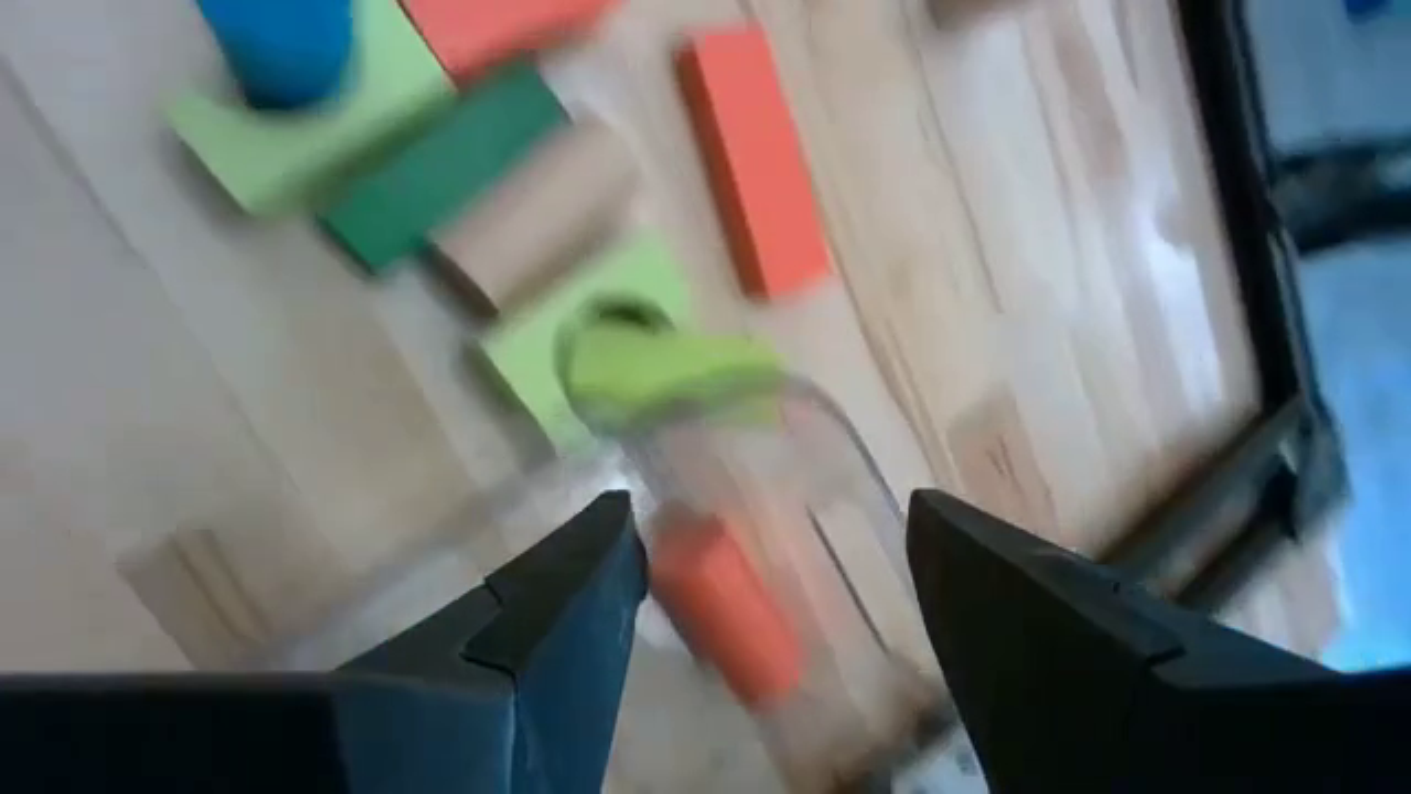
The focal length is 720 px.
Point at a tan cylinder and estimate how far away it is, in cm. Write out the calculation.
Pixel: (536, 232)
Edges: (457, 288), (625, 148)
Apparent size = √((625 - 457)² + (288 - 148)²) = 219 px
Real size ≈ 6.3 cm
Distance from the camera = focal length × real size / apparent size = 720 × 6.3 / 219 = 20.7 cm
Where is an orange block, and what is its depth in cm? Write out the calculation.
Pixel: (728, 607)
Edges: (663, 523), (785, 696)
Apparent size = √((785 - 663)² + (696 - 523)²) = 212 px
Real size ≈ 7.3 cm
Distance from the camera = focal length × real size / apparent size = 720 × 7.3 / 212 = 24.8 cm
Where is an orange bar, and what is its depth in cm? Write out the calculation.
Pixel: (752, 162)
Edges: (708, 176), (798, 147)
Apparent size = √((798 - 708)² + (176 - 147)²) = 95 px
Real size ≈ 3.3 cm
Distance from the camera = focal length × real size / apparent size = 720 × 3.3 / 95 = 25.0 cm
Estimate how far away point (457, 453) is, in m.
0.22
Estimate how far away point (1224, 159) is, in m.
0.38
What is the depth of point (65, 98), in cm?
17.4
